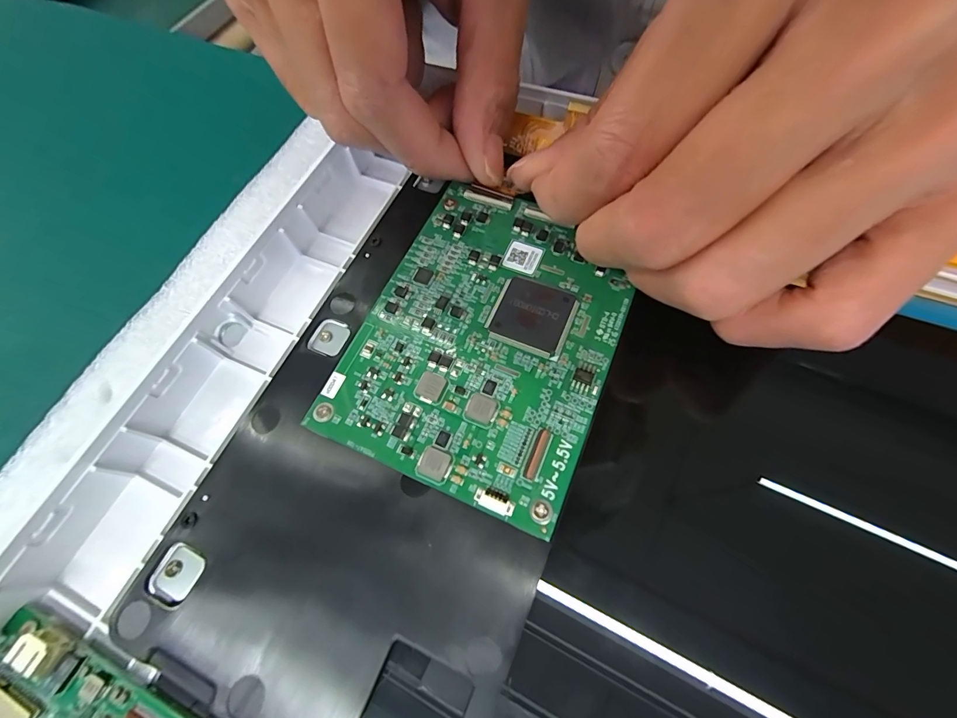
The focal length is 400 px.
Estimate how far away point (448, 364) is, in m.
0.113
